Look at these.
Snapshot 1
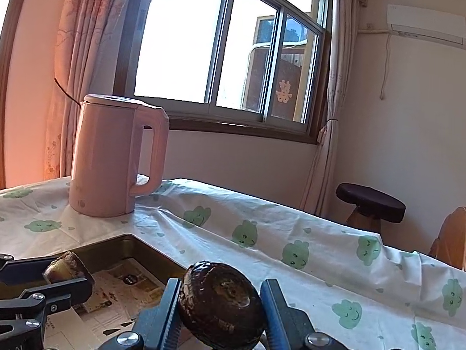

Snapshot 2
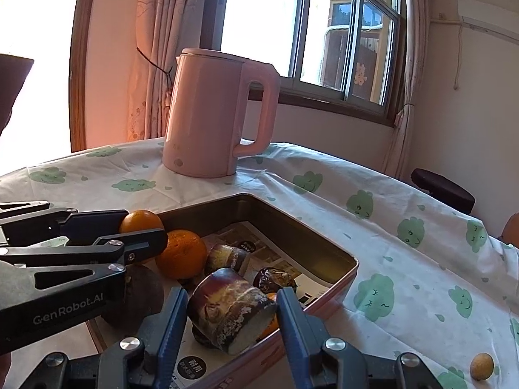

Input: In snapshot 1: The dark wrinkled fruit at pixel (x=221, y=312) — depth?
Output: 9.4 cm.
